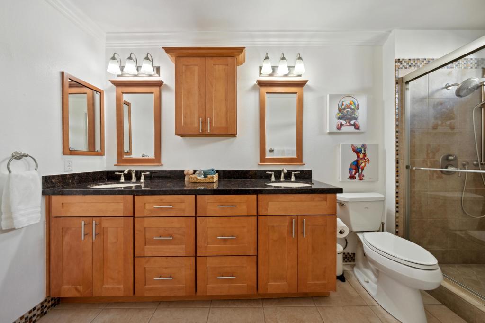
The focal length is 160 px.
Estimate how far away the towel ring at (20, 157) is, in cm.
108.6
